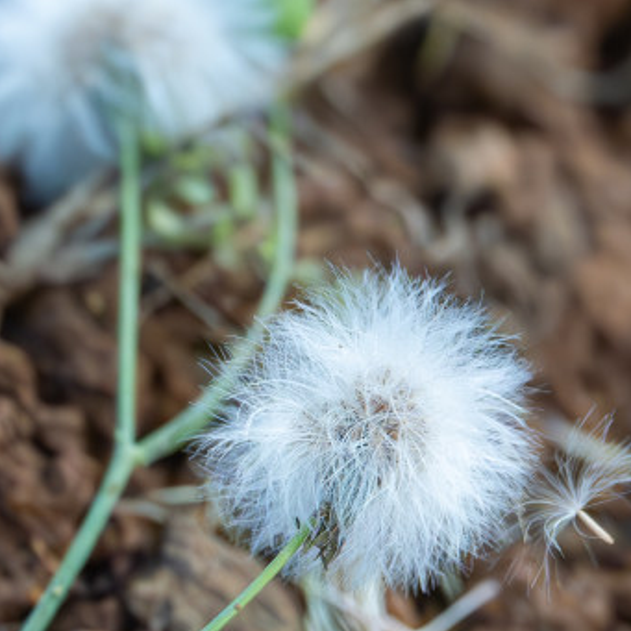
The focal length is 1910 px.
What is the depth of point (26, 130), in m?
0.139
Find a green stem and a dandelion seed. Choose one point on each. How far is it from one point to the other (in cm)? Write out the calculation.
Green stem: at (269, 300), depth ≈ 13.0 cm
Dandelion seed: at (106, 34), depth ≈ 14.0 cm
Difference across the image ≈ 2.3 cm
Depth difference = 14.0 - 13.0 = 1.0 cm
Straight-line distance = sqrt(difference across the image^2 + depth difference^2) = sqrt(2.3^2 + 1.0^2) = 2.5 cm
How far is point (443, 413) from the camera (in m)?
0.110
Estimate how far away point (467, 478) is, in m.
0.110
